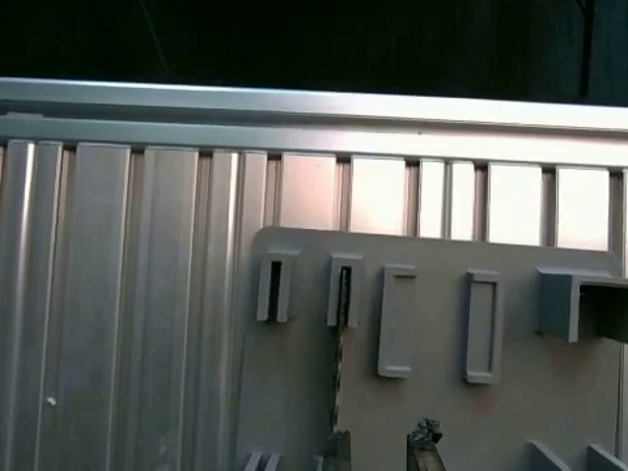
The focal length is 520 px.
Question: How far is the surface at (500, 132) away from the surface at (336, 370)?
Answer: 16.5 cm

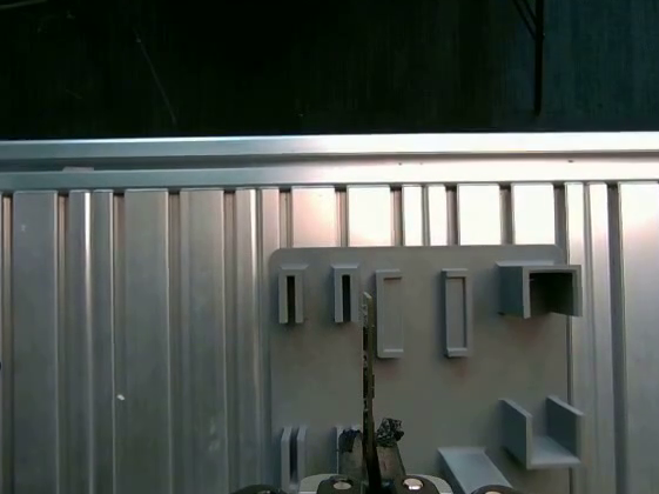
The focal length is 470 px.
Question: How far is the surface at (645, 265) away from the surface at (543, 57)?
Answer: 104.1 cm

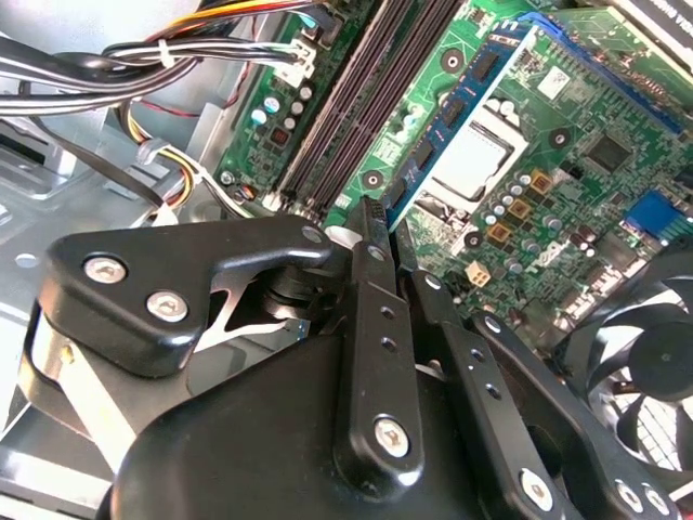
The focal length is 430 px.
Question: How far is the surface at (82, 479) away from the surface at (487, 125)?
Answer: 25.7 cm

